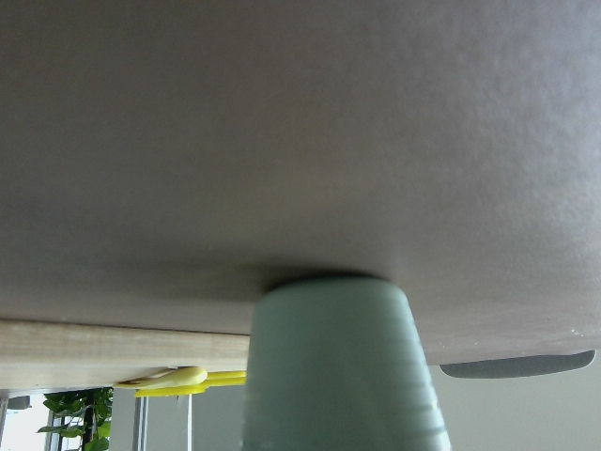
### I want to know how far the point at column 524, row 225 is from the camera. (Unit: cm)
11.0

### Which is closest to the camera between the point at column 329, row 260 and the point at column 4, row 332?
point at column 329, row 260

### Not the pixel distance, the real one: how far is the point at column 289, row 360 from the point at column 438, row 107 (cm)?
8.6

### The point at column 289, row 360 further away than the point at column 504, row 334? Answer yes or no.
No.

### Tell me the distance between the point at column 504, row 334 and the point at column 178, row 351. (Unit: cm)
26.7

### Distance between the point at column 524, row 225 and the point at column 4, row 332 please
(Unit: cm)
19.5

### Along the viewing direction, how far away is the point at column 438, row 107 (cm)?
6.2

